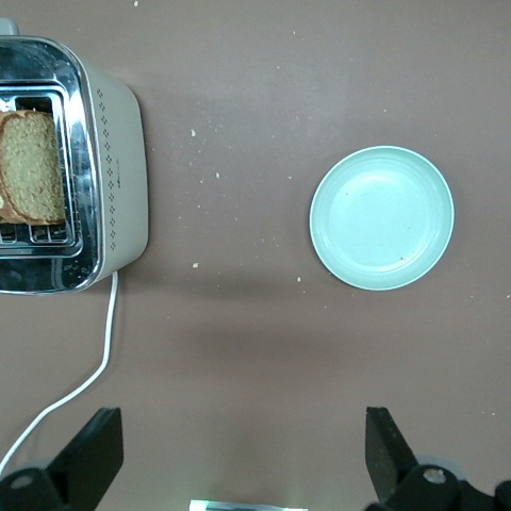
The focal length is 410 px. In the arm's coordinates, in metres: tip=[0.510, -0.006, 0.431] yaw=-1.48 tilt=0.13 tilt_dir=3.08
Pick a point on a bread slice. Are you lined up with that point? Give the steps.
Bread slice: at (16, 141)
Going straight down, the gripper lands at: (270, 238)
Offset right in the picture ≈ -0.219 m
Offset up in the picture ≈ 0.126 m
Picture right, in the arm's axes = (cos(yaw), sin(yaw)) = (cos(-1.48), sin(-1.48)) = (0.091, -0.996)
Picture up, in the arm's axes = (-sin(yaw), cos(yaw)) = (0.996, 0.091)
Move = offset right × picture right + offset up × picture up = -0.219 × (0.091, -0.996) + 0.126 × (0.996, 0.091) = (0.106, 0.230) m
Target = tip + move = (0.510, -0.006) + (0.106, 0.230) = (0.616, 0.224) m
Length of the move = √(0.106² + 0.230²) = 0.253 m
Lined up (within 0.02 m)? 0.253 ≥ 0.02, so no
